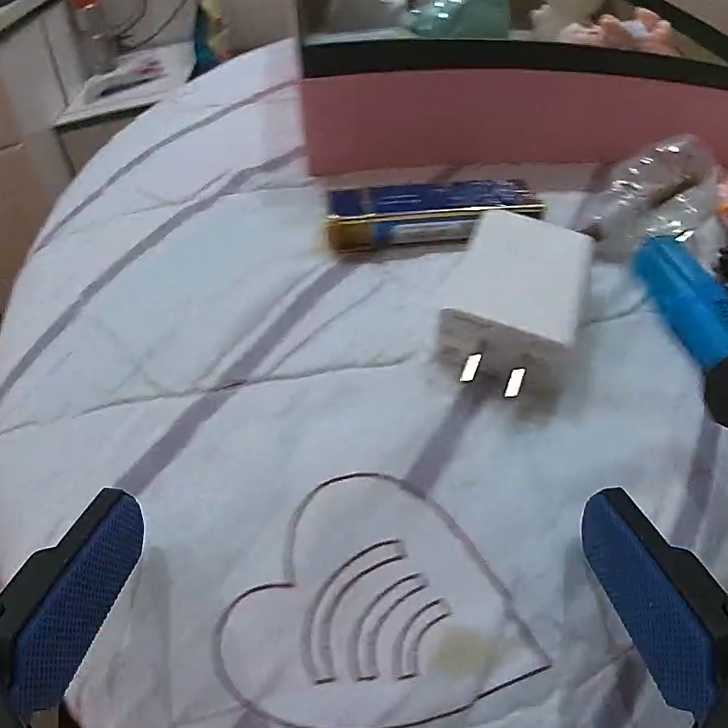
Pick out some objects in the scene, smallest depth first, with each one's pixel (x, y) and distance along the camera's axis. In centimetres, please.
1. white power adapter: [512, 304]; 13.6 cm
2. clear plastic wrapper: [668, 189]; 17.0 cm
3. blue battery: [379, 217]; 17.5 cm
4. pink toy figurine: [647, 32]; 23.7 cm
5. white desk: [85, 126]; 94.6 cm

